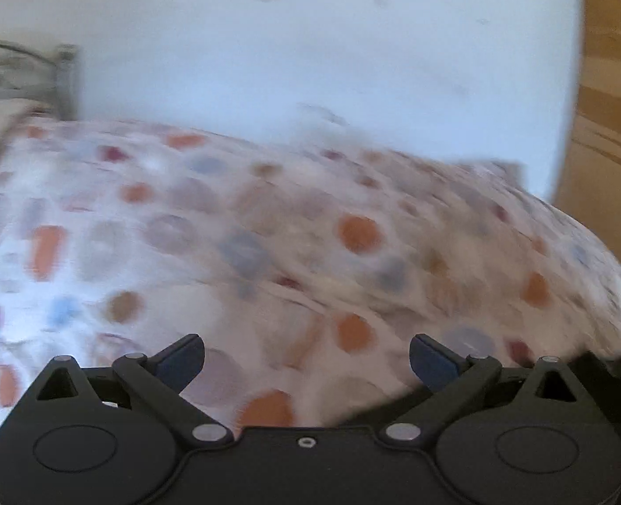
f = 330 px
What distance separates pixel (x=385, y=189) from the camera?
Options: 50.5cm | 109.6cm
50.5cm
Measure how far pixel (x=385, y=189) and pixel (x=298, y=208) are from each other.
Options: 15.5cm | 3.7cm | 7.5cm | 1.8cm
15.5cm
Depth check: is pixel (x=582, y=180) in front of pixel (x=298, y=208) from the camera's point of view?
Options: No | Yes
No
If you measured from the camera, would pixel (x=186, y=219) or pixel (x=557, y=295) be closer?
Options: pixel (x=186, y=219) | pixel (x=557, y=295)
pixel (x=186, y=219)
Pixel (x=303, y=359) from pixel (x=186, y=219), distance?
Options: 41.1cm | 19.8cm
19.8cm
